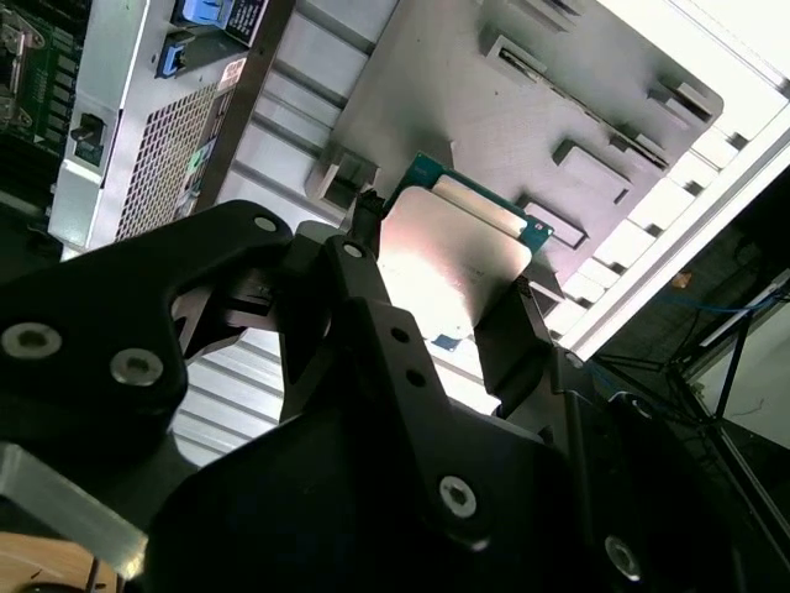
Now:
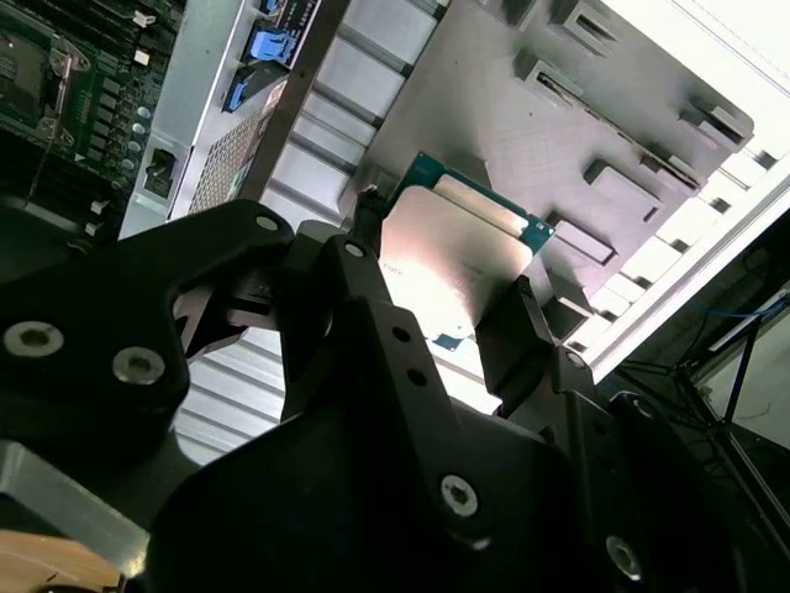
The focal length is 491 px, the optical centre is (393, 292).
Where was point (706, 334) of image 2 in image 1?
[698, 330]
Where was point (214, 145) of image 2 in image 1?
[153, 114]
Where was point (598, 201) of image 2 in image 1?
[567, 183]
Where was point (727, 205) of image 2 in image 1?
[701, 188]
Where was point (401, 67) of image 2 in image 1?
[363, 44]
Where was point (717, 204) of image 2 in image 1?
[691, 187]
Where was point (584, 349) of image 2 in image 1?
[560, 336]
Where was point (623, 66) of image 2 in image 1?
[589, 42]
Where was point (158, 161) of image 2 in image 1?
[85, 125]
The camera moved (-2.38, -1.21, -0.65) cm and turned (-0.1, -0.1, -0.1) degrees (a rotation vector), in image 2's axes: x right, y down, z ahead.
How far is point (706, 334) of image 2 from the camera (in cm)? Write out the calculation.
Match in image 1: (698, 330)
Lens distortion: small
Corrected for the turn = (698, 330) rotated by (0.1, 0.1, 0.1) degrees = (699, 330)
Parallax in x = 699 - 706 = -7 px, too small to triangulate
Depth: about 137.3 cm
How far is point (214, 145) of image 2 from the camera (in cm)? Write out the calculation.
Match in image 1: (153, 114)
Lens distortion: small
Corrected for the turn = (153, 114) rotated by (0.1, 0.1, 0.1) degrees = (154, 113)
Parallax in x = 154 - 214 = -60 px
Pixels from centre = 154 - 393 = -239 px
Depth = (focal length * move right - pixels from centre * move ahead) / parallax = (491 * (-2.38) - (-239) * (-0.65)) / (-60) = (-1168.58 - 155.35) / (-60) = -1323.93 / (-60) = 22.1 cm
